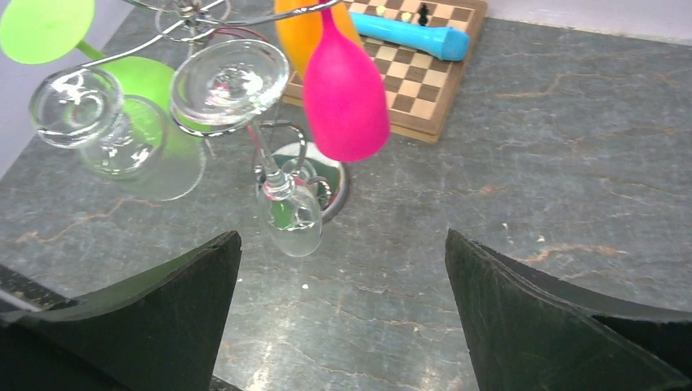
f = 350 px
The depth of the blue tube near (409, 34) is 0.565 meters.
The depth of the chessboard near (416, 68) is 0.575 meters.
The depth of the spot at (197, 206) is 0.569 meters.
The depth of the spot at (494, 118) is 0.548 meters.
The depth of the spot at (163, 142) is 0.258 meters.
